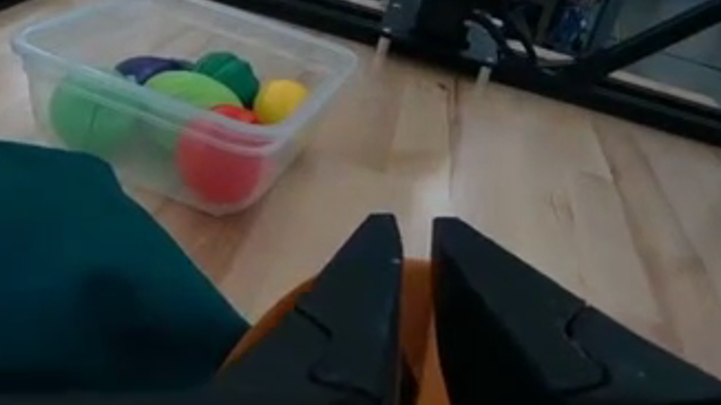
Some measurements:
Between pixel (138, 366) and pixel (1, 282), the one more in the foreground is pixel (1, 282).
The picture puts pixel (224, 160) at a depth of 14.6 inches.
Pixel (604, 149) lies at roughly 25.4 inches from the camera.
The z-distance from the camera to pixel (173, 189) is 15.6 inches.
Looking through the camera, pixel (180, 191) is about 15.6 inches away.
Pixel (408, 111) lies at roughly 23.8 inches from the camera.
